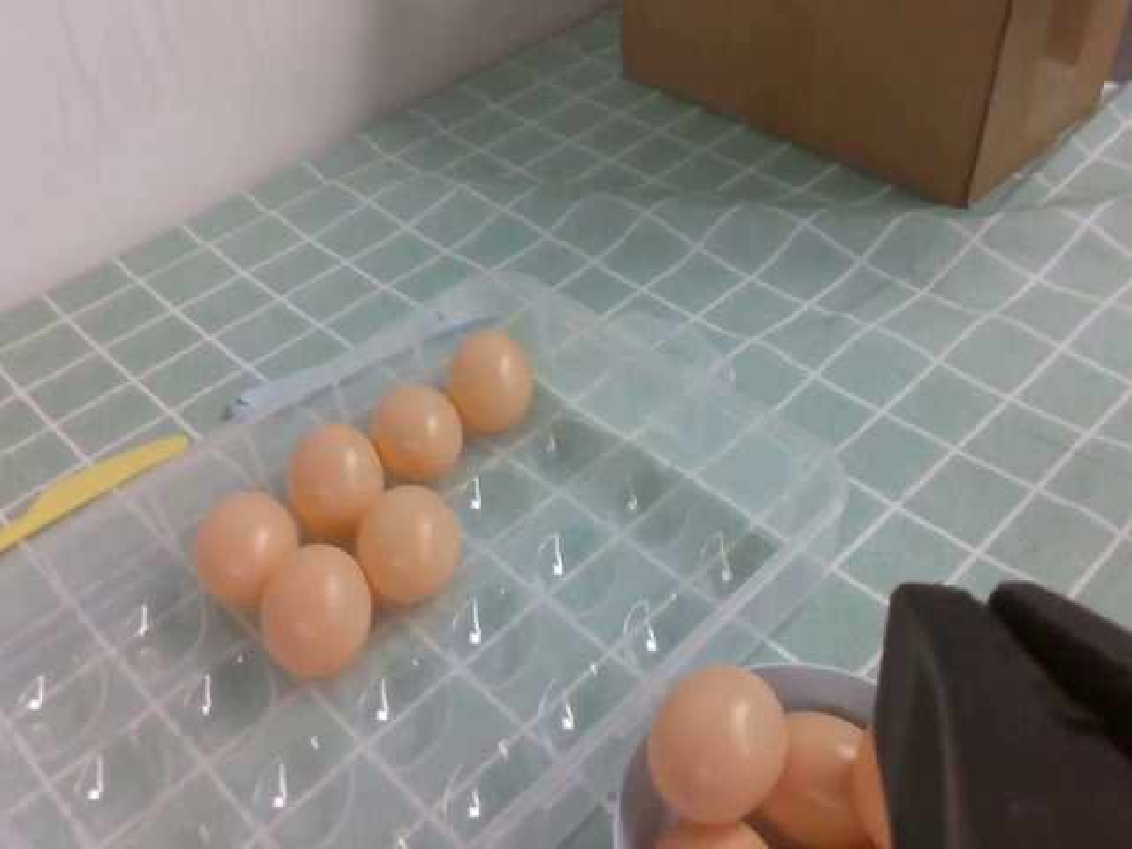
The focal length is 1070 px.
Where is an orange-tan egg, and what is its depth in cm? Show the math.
Location: (336, 478)
Opposite edges: (302, 524), (362, 434)
Apparent size = sqrt((362 - 302)^2 + (524 - 434)^2) = 108 px
Physical size: about 4.6 cm
Depth = focal length * physical size / apparent size = 1070 * 4.6 / 108 = 45.6 cm
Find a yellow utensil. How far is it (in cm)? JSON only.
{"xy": [99, 478], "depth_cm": 51.9}
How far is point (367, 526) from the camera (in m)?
0.443
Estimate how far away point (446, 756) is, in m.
0.409
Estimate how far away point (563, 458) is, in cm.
51.3
